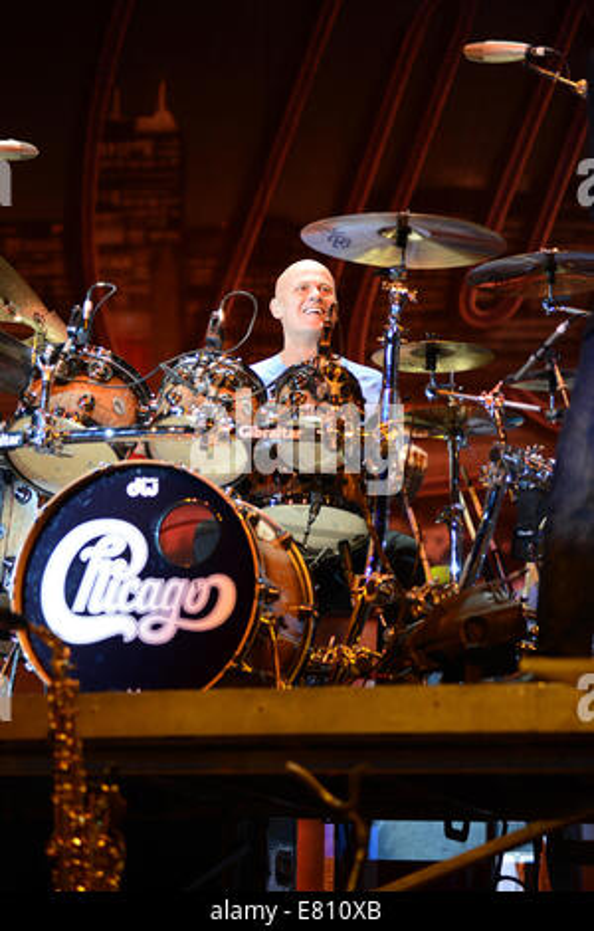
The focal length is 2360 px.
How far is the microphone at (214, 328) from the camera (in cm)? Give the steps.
Edges: (219, 305), (214, 352)
Physical size across the view ≈ 16.9 cm
Apparent size = √((219 − 214)² + (352 − 305)²) = 47 px
Distance = focal length × physical size ÷ apparent size = 2360 × 16.9 ÷ 47 = 848.6 cm
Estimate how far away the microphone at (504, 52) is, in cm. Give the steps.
Edges: (462, 51), (557, 52)
Physical size across the view ≈ 27.6 cm
Apparent size = √((557 − 462)² + (52 − 51)²) = 95 px
Distance = focal length × physical size ÷ apparent size = 2360 × 27.6 ÷ 95 = 685.6 cm
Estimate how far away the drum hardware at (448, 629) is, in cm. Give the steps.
Edges: (386, 645), (524, 628)
Physical size across the view ≈ 30.1 cm
Apparent size = √((524 − 386)² + (645 − 628)²) = 139 px
Distance = focal length × physical size ÷ apparent size = 2360 × 30.1 ÷ 139 = 511.1 cm
